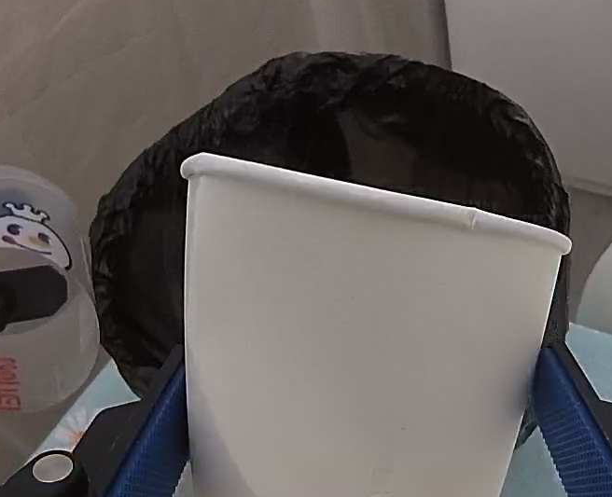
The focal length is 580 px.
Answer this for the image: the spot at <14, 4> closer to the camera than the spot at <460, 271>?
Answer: No
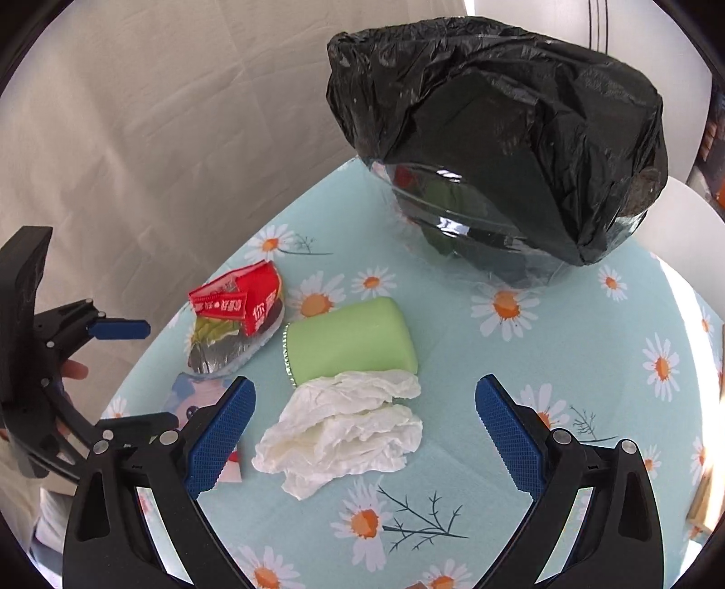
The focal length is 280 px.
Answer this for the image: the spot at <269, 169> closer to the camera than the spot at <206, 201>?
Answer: No
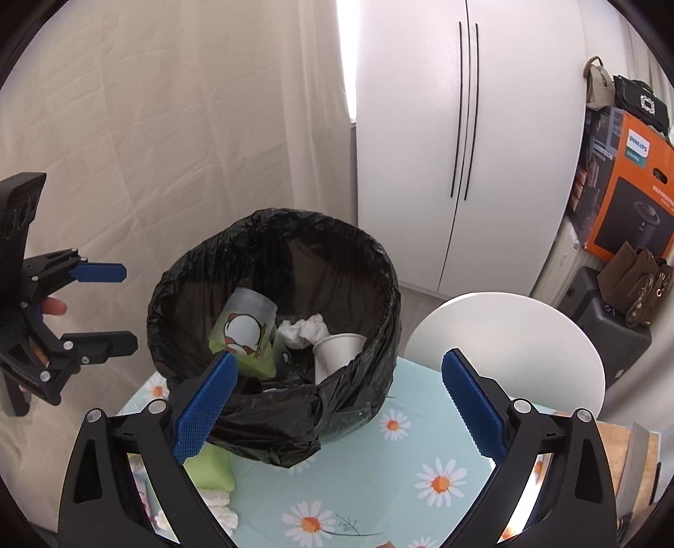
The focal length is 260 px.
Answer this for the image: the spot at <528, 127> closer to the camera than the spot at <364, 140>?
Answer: Yes
